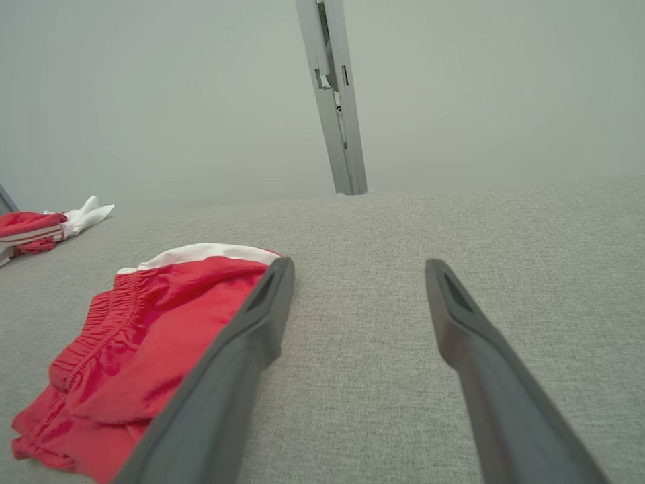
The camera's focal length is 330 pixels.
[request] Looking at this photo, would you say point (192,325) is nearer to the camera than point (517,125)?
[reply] Yes
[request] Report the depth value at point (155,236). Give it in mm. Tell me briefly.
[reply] It's 445 millimeters away.
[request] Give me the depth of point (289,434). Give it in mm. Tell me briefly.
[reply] The camera is 190 millimeters from point (289,434).
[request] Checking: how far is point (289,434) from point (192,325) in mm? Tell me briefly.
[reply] About 87 millimeters.
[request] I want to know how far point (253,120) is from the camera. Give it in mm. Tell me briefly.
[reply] 729 millimeters or so.
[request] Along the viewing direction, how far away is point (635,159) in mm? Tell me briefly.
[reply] The depth is 584 millimeters.
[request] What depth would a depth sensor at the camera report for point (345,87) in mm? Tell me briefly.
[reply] 650 millimeters or so.
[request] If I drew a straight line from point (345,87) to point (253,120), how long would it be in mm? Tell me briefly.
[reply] roughly 214 millimeters
